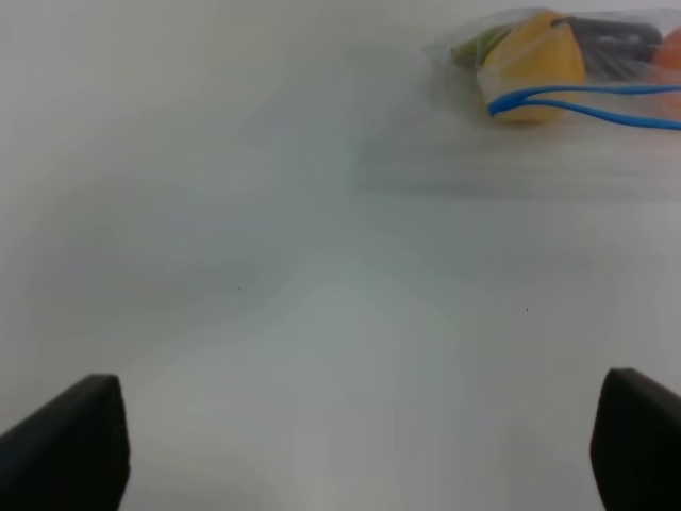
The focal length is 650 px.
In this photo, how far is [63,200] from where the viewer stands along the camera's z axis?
1.316 ft

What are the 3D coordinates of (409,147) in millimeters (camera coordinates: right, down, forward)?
(47, -70, 431)

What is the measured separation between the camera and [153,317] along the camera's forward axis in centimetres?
34.6

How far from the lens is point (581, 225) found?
387 millimetres

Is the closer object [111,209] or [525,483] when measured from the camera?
[525,483]

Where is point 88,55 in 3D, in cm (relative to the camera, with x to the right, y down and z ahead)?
(-19.0, -14.9, 49.6)

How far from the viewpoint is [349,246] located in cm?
37.7

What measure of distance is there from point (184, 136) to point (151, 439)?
214 mm

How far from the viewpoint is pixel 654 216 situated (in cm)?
39.0

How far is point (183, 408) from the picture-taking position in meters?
0.313

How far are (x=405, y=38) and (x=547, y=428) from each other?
0.326m

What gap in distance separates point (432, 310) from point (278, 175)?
0.451 feet

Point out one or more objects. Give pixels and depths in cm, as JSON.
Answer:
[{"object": "bag", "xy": [469, 43], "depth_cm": 48.7}]

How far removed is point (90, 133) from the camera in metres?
0.441

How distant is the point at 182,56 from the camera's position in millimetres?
496

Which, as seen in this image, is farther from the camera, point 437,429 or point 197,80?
point 197,80

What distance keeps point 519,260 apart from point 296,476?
0.174 metres
